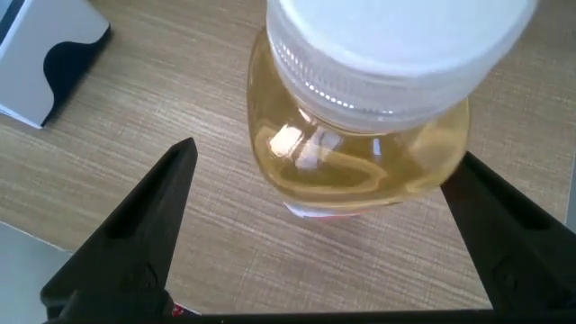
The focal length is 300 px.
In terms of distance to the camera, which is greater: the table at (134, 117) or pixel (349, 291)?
the table at (134, 117)
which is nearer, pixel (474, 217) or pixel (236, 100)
pixel (474, 217)
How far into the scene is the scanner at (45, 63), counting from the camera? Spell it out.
nine inches
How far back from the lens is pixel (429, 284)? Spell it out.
seven inches
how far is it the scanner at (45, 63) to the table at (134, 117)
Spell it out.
three inches
